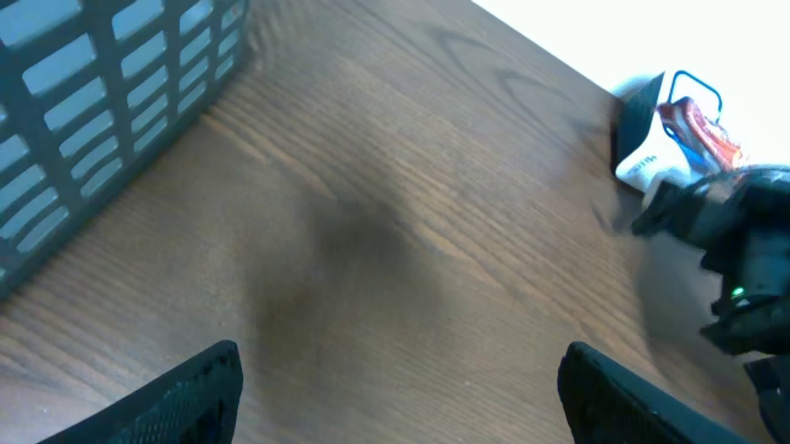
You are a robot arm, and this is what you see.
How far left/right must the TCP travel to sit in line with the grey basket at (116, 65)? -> 11.4 cm left
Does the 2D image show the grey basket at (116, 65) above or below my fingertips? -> above
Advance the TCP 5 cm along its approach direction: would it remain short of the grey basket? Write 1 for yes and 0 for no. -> 1
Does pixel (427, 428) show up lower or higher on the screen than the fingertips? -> lower
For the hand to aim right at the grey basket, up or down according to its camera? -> up
